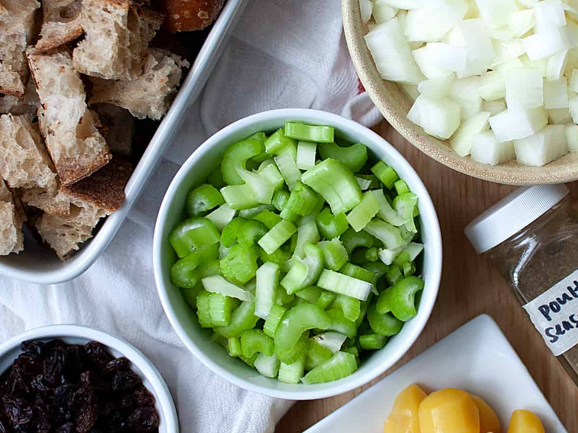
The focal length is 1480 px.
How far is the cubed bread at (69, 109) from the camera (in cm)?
55.2
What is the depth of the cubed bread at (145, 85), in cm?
55.7
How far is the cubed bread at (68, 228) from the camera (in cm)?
57.1
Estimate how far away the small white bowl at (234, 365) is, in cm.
57.5
